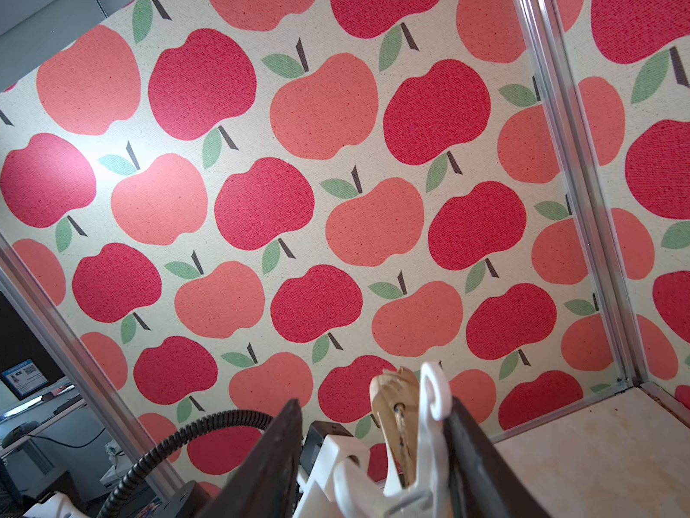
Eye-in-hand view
Depth estimate for the point at (x=619, y=173), please. Tell me briefly.
Answer:
41.7 cm, roughly.
Which is farther away in this picture, the point at (x=473, y=481) or the point at (x=575, y=137)? Tell me briefly.
Answer:
The point at (x=575, y=137) is the more distant one.
The point at (x=584, y=192): more than 34 cm from the lens or not? (Y/N)
Answer:
Y
Need depth of the point at (x=552, y=293) from the camera. Tell me briefly.
Answer:
The point at (x=552, y=293) sits about 55.0 cm away.
